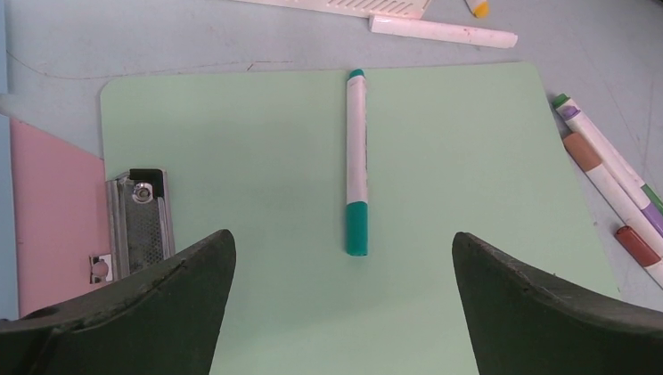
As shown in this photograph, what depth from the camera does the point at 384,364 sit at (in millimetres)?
207

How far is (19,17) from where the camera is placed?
22.8cm

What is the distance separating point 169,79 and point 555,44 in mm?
309

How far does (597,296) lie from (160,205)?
0.194 metres

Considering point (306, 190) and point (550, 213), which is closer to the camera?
point (306, 190)

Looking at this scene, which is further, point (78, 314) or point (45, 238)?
point (45, 238)

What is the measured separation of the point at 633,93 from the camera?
12.88 inches

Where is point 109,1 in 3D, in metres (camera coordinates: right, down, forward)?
(-0.138, -0.115, 0.244)

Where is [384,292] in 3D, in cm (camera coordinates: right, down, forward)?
(3.1, 6.1, 22.0)

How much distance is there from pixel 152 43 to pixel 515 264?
0.238 metres

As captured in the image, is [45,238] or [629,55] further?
[629,55]

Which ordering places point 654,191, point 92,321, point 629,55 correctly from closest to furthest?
1. point 92,321
2. point 654,191
3. point 629,55

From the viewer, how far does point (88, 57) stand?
0.750 ft

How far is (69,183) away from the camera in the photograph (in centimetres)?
20.2

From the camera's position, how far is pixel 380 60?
0.275m

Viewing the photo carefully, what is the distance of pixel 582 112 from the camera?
11.20 inches

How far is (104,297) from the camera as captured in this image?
0.285 feet

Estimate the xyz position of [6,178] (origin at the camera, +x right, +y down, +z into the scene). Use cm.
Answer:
(-16.1, -0.4, 19.5)

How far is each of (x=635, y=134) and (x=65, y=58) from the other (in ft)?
1.375

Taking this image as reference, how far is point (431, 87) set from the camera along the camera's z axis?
0.276 metres

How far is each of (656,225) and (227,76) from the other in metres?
0.322

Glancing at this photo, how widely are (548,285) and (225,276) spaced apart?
106 millimetres

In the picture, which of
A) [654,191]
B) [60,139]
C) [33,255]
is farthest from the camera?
[654,191]
